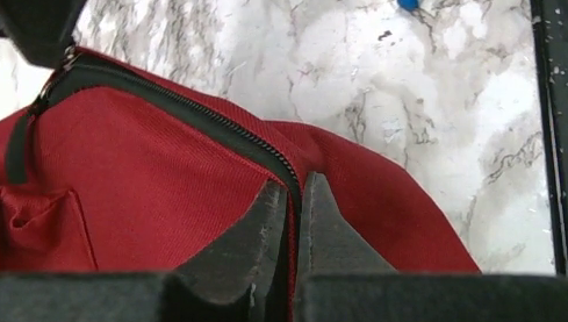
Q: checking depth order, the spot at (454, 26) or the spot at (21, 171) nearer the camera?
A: the spot at (21, 171)
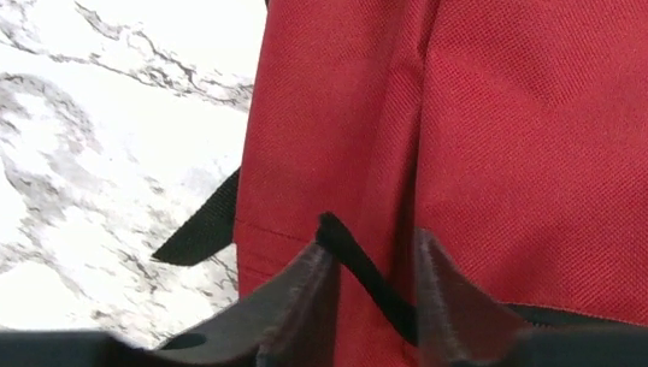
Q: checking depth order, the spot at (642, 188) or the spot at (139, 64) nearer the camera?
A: the spot at (642, 188)
